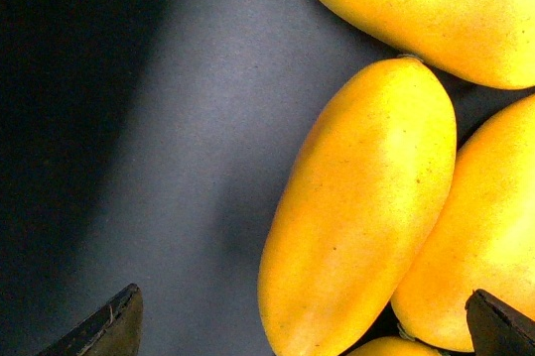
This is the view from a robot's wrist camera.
tool-frame up/down offset to the mango at (360, 209)	up 1.0 cm
fingertip-to-mango at (360, 209) lateral offset	right 1.9 cm
sensor-to-mango at (360, 209) distance	12.1 cm
